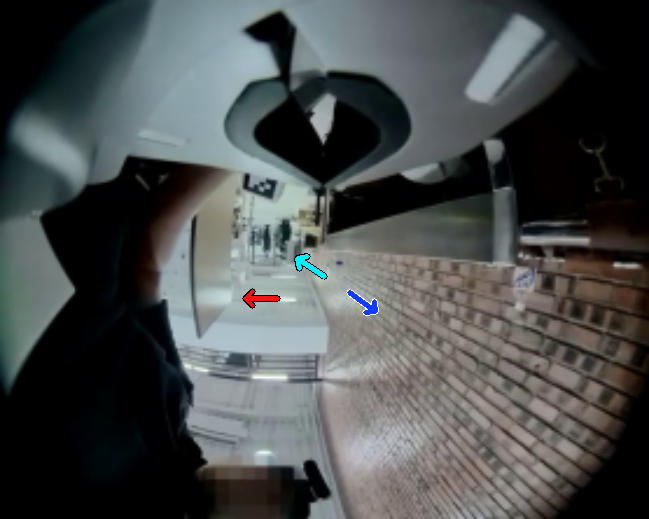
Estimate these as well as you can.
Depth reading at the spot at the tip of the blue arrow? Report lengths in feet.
4ft
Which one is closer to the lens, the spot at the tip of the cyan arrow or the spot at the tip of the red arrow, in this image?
The spot at the tip of the red arrow
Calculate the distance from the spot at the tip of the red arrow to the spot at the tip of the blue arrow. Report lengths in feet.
12ft
